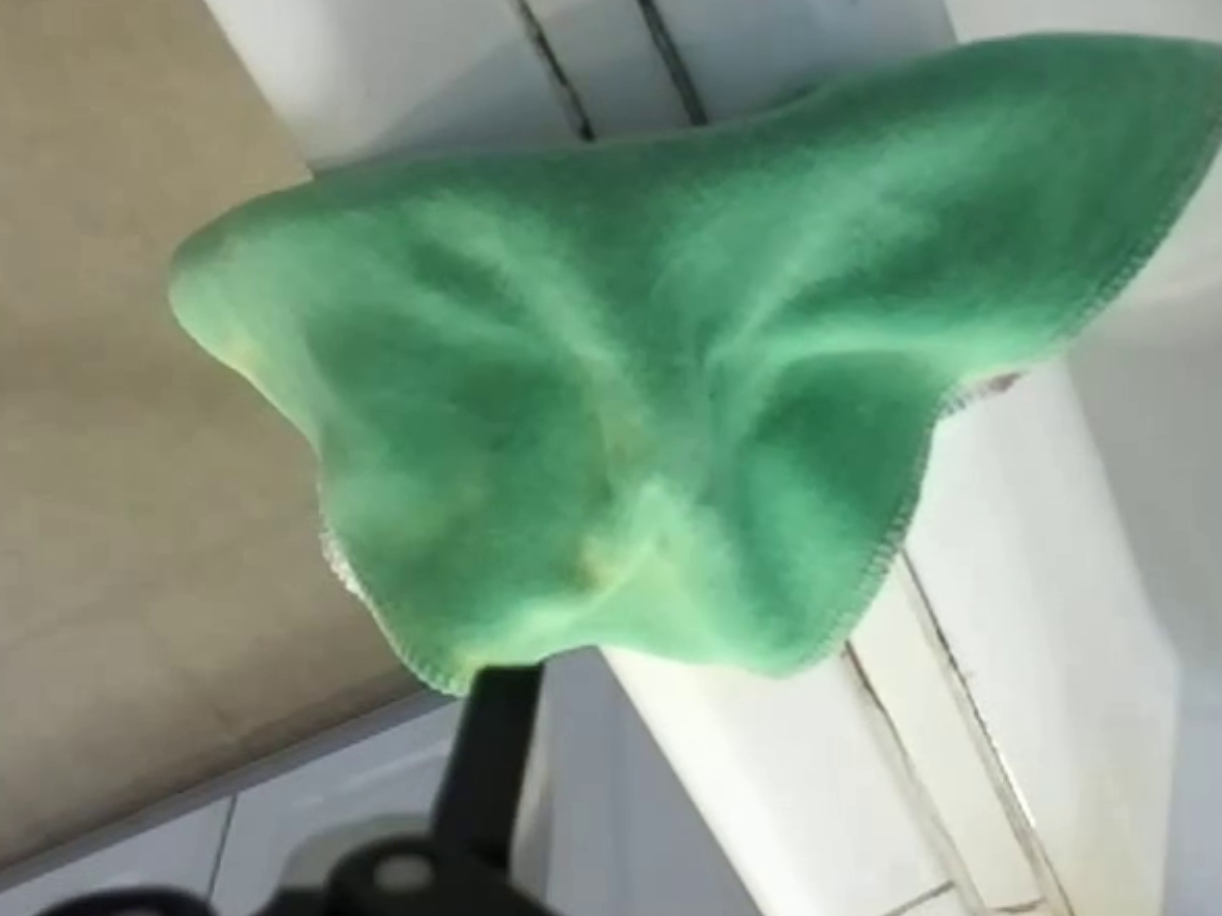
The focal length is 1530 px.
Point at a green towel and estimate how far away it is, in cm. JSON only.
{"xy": [613, 354], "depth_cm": 20.8}
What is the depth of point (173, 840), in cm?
131.1
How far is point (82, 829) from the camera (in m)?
1.450
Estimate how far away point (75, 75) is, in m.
1.083
